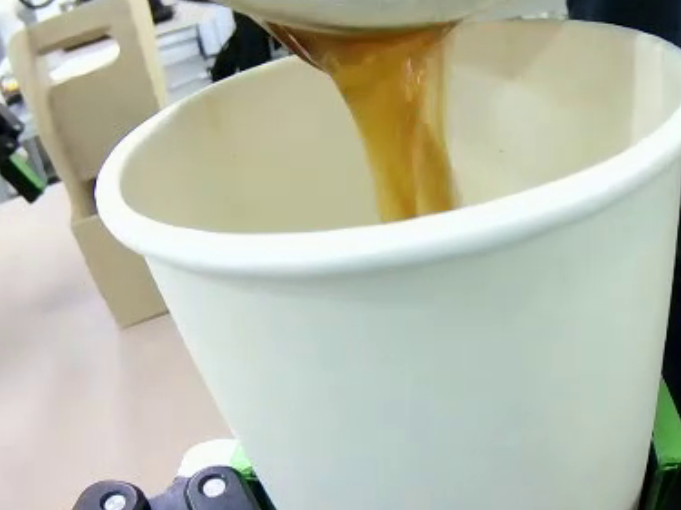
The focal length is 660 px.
Q1. Let me know the depth of the point at 9,394.
A: 43.6 cm B: 23.9 cm
A1. A

Q2. Report the depth value at the point at 78,0.
A: 117.5 cm B: 199.5 cm
A2. B

Q3. Of the two, the point at 118,461 and the point at 129,351, which is closest to the camera?
A: the point at 129,351 B: the point at 118,461
A3. B

Q4. Tell me if the point at 620,414 is nearer to the camera than 17 cm.
A: No B: Yes
A4. B

Q5. dist the point at 620,414 to the point at 133,423?
A: 17.0 cm B: 76.3 cm C: 8.0 cm D: 36.0 cm
A5. D

Q6. What's the distance from my viewpoint to the point at 133,423?
A: 64.1 cm B: 38.6 cm C: 23.3 cm D: 14.0 cm
A6. B

